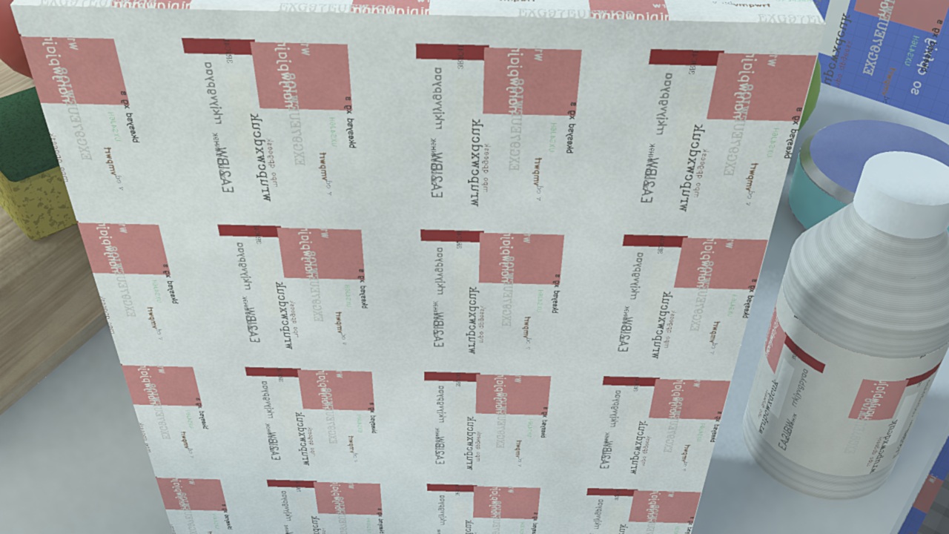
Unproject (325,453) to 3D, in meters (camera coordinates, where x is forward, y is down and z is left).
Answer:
(0.300, 0.057, 0.046)

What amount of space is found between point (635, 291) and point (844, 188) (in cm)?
25.6

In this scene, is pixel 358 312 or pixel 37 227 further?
pixel 37 227

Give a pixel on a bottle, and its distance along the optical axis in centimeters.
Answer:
(855, 334), 32.0 centimeters

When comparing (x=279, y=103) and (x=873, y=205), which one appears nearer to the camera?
(x=279, y=103)

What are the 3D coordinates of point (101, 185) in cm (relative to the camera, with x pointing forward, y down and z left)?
(23.7, -2.0, 9.0)

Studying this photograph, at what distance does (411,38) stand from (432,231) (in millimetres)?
52

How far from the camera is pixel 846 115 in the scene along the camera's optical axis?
588 mm

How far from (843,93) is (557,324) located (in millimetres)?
420

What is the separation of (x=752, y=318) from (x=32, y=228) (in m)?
0.340

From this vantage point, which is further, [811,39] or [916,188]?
[916,188]

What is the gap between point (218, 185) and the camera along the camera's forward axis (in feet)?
0.775

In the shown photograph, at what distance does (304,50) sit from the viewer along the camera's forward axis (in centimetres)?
21.2

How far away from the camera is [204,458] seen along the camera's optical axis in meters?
0.303

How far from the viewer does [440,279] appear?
25.4cm

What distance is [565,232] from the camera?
0.798ft

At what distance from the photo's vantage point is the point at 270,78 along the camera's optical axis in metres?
0.217

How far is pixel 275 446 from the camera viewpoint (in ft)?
0.979
